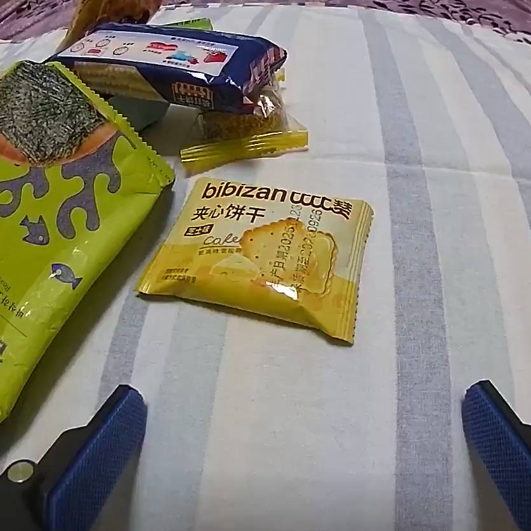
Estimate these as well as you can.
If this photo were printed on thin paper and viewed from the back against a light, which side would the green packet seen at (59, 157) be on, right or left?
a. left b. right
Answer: b
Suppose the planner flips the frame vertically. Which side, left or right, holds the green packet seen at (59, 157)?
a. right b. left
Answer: b
